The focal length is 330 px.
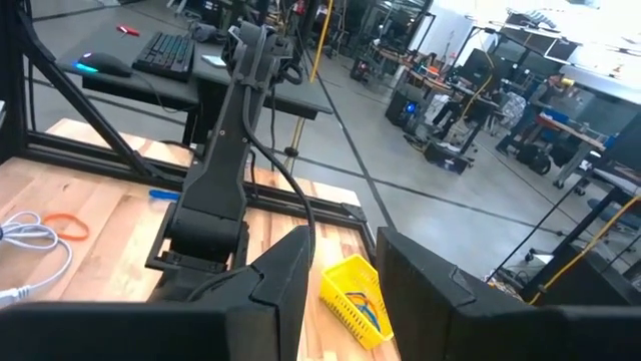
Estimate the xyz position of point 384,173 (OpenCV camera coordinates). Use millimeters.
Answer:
(690, -86, 3378)

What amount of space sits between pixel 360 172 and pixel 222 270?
2.927m

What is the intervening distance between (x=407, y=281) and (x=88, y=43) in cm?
120.3

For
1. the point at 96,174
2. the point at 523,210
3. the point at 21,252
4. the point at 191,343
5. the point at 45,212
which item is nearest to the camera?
the point at 191,343

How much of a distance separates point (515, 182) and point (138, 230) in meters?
5.558

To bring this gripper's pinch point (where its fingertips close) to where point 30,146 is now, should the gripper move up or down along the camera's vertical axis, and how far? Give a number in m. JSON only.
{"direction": "up", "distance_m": 0.085}

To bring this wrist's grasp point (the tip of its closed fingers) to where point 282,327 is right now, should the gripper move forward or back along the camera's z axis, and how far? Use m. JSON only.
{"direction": "back", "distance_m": 0.042}

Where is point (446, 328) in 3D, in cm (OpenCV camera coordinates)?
(2.5, 2.8, 6.3)

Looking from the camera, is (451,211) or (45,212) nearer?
(45,212)

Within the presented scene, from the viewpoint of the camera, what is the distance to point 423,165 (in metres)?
4.049

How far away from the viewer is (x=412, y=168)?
3.797m

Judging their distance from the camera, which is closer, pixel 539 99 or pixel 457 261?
pixel 457 261

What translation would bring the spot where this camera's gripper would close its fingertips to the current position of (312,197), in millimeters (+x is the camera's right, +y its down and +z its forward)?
(-22, 19, 726)

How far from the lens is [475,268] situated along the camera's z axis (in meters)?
2.512

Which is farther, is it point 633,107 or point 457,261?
point 633,107

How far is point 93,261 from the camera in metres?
0.479

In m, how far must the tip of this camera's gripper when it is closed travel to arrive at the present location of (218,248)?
0.220

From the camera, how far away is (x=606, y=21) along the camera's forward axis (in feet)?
14.664

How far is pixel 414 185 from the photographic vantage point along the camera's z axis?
3.421m

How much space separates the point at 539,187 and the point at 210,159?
6079 millimetres

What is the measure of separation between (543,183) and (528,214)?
1750 mm

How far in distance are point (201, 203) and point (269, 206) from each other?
43.5 cm

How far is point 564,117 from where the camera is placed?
4979 mm

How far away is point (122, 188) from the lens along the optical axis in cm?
62.7

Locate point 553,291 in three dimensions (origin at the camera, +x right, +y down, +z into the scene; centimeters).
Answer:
(150.3, 69.4, 204.9)

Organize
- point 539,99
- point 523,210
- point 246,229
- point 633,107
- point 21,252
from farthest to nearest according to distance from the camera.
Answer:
1. point 539,99
2. point 633,107
3. point 523,210
4. point 21,252
5. point 246,229

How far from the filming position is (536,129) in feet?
17.723
